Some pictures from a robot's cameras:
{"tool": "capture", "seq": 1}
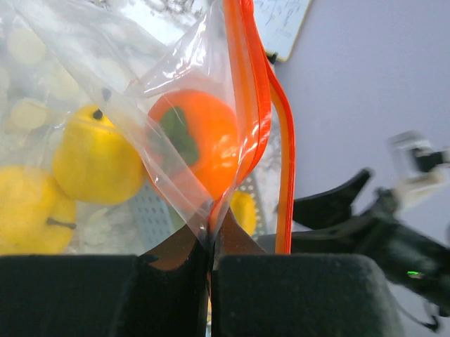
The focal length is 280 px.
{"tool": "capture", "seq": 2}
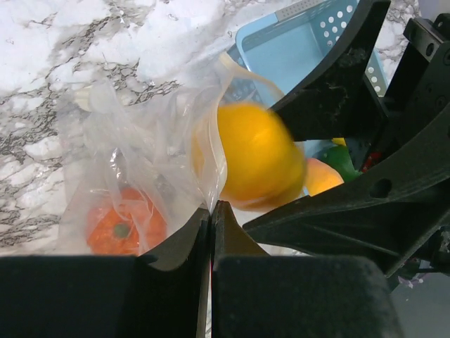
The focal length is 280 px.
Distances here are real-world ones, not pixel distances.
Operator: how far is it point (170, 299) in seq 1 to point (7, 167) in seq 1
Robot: 302mm
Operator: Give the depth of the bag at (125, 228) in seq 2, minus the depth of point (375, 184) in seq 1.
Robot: -405mm
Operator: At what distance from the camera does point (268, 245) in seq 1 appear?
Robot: 260mm
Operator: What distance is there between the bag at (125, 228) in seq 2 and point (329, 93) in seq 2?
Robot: 232mm
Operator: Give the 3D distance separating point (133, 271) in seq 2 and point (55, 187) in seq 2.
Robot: 308mm
